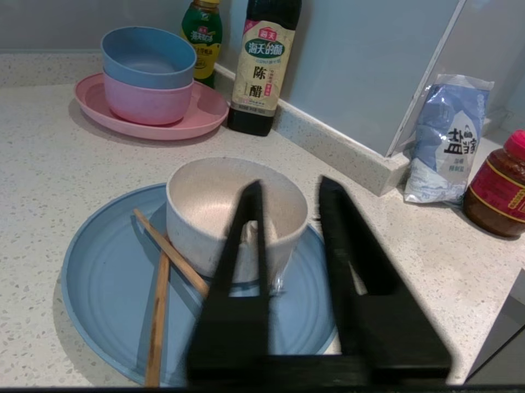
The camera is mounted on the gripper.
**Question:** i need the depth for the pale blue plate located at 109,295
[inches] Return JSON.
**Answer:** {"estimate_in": 9.6}

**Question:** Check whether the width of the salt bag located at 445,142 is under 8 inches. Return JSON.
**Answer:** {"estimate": true}

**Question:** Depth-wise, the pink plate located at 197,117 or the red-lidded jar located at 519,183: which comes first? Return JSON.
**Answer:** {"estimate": "red-lidded jar"}

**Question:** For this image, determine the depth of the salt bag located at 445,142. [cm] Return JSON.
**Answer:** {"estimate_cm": 42.6}

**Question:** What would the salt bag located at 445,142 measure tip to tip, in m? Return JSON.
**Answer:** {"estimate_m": 0.161}

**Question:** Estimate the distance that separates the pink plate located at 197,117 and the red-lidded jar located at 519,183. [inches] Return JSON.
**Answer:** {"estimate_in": 16.2}

